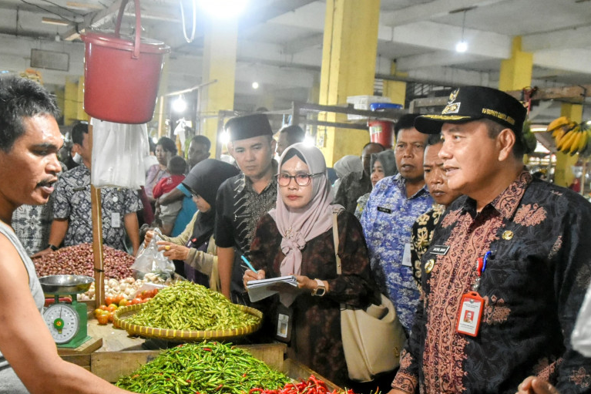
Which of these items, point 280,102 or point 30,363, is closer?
point 30,363

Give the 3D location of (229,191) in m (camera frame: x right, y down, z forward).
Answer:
(-0.45, -0.03, 4.10)

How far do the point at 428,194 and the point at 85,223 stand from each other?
2.96 meters

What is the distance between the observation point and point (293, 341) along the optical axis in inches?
125

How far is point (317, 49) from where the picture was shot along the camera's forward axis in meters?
19.4

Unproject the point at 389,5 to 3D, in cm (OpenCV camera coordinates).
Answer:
(218, -444, 1406)

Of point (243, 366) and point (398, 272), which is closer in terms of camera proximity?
point (243, 366)

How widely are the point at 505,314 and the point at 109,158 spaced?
2244mm

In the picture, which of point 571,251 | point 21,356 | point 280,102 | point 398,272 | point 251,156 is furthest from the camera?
point 280,102

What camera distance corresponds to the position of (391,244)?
3598 mm

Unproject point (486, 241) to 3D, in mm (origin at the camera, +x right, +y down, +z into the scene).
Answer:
(681, 160, 2123)

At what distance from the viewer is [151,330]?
2.86 m

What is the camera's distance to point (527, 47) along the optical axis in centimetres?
1589

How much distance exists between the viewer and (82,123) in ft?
17.8

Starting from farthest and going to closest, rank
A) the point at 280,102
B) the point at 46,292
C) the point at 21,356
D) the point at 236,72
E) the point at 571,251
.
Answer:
the point at 280,102 → the point at 236,72 → the point at 46,292 → the point at 571,251 → the point at 21,356

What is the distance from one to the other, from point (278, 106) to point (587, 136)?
21514 millimetres

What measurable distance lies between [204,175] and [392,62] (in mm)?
16190

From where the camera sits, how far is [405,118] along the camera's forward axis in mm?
4008

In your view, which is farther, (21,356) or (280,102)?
(280,102)

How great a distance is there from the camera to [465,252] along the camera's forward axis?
7.16ft

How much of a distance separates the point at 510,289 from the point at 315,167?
158 cm

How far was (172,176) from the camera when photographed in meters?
7.42

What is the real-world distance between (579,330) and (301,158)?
2.62 metres
